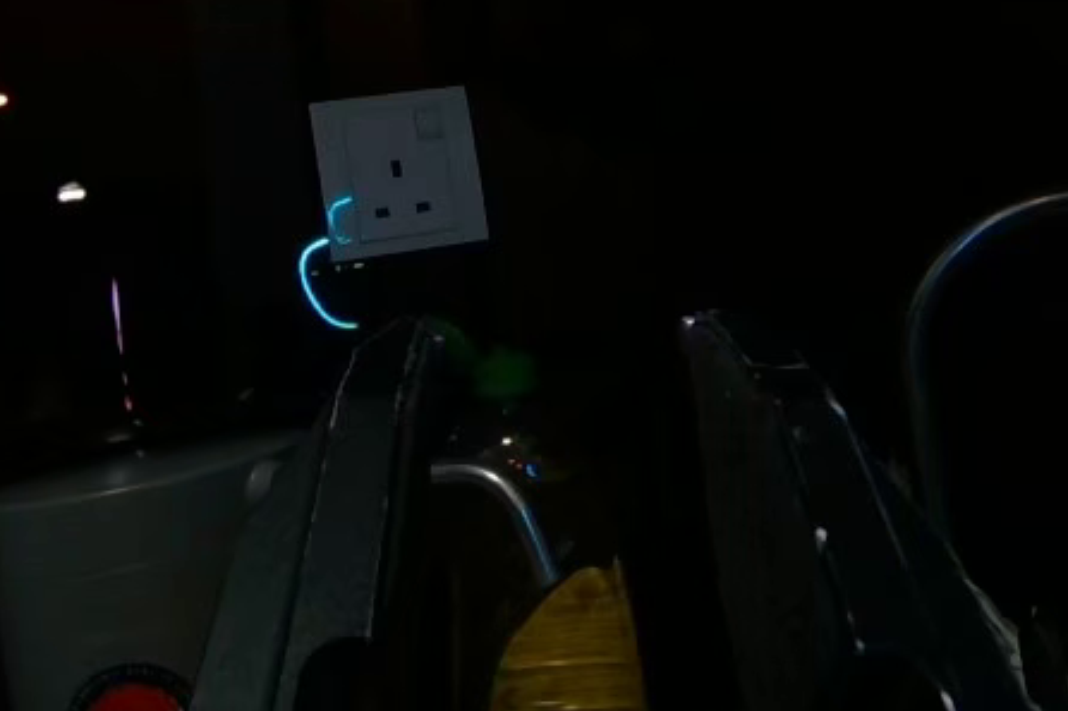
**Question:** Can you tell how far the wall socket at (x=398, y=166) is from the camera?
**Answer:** The camera is 51.4 centimeters from the wall socket at (x=398, y=166).

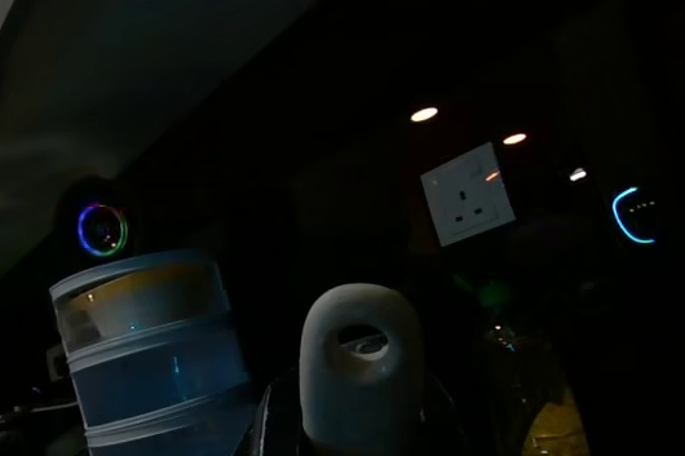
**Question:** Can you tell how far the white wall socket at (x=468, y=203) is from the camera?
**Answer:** The camera is 55.4 centimeters from the white wall socket at (x=468, y=203).

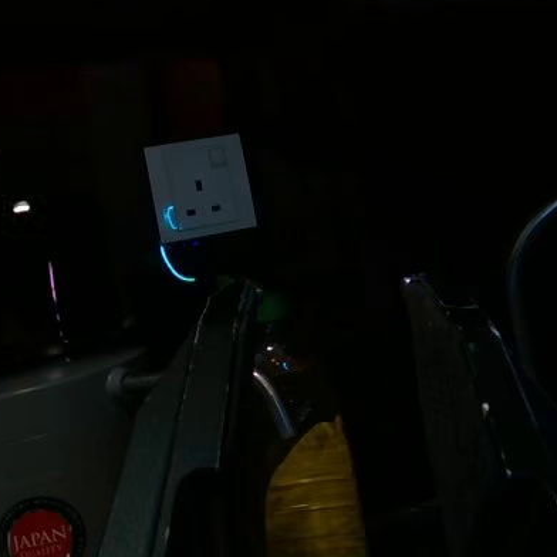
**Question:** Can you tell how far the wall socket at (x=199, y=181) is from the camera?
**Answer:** The camera is 50.0 centimeters from the wall socket at (x=199, y=181).

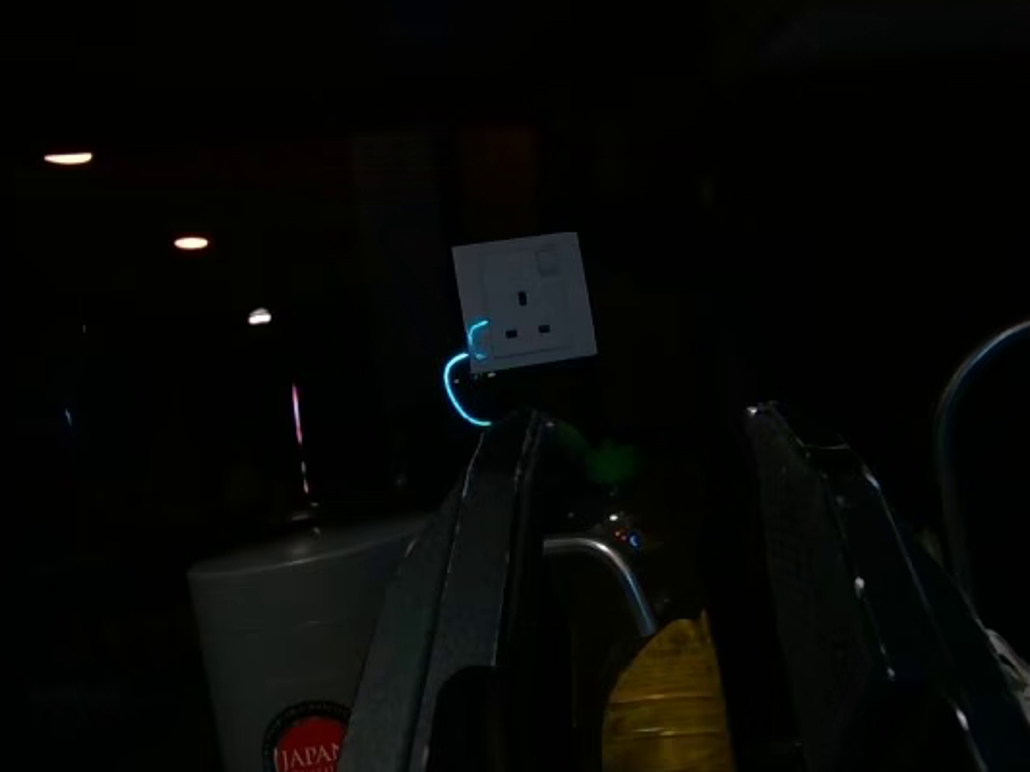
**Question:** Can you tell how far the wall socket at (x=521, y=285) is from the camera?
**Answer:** The camera is 51.6 centimeters from the wall socket at (x=521, y=285).

